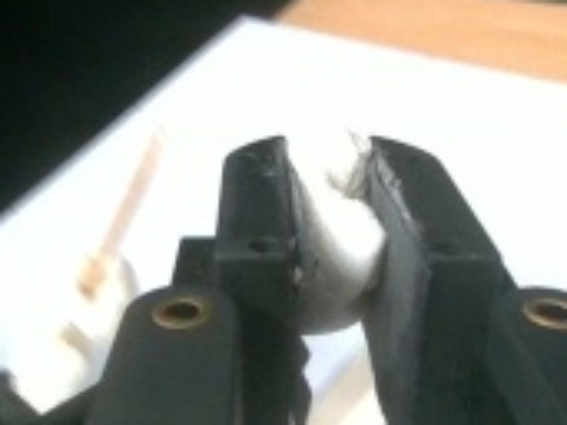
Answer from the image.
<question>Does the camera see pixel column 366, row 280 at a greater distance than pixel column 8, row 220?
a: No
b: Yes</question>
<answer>a</answer>
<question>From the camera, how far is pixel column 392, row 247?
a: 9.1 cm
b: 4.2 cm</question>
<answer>a</answer>
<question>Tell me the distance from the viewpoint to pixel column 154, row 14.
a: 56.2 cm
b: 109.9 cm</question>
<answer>b</answer>
